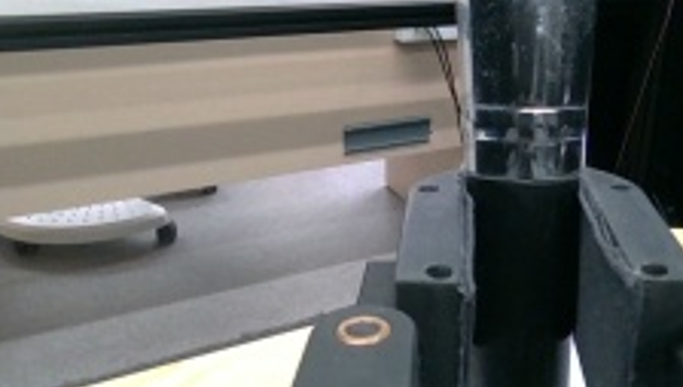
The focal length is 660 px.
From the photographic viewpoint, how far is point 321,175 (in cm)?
232.1

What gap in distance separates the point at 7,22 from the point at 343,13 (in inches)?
17.40

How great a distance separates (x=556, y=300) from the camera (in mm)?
94

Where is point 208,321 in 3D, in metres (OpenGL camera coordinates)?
(-0.286, -0.286, -1.550)

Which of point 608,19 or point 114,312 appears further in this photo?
point 114,312

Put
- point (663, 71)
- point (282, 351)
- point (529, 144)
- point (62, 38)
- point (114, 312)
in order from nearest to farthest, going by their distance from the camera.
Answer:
point (529, 144), point (282, 351), point (62, 38), point (663, 71), point (114, 312)

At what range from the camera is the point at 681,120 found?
1.29 meters

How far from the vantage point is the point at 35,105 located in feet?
4.08

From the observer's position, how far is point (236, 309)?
5.203 ft

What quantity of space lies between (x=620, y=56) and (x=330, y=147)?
64.3 cm

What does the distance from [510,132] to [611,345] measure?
32 mm

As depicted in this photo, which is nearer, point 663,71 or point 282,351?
point 282,351

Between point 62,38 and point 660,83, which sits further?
point 660,83

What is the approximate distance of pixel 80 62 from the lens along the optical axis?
1239mm

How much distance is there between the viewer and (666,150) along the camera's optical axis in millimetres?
1309

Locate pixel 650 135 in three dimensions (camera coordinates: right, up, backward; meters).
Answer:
(0.634, 0.119, -1.274)

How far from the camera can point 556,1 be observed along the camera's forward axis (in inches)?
3.39

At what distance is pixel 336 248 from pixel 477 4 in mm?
1759

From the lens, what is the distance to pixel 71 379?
1.39m

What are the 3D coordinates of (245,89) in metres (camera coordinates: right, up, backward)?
(-0.182, 0.205, -1.355)

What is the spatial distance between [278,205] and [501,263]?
2.02 metres

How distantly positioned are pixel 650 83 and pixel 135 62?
975mm

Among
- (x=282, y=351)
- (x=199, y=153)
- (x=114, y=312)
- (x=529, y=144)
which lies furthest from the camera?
(x=114, y=312)
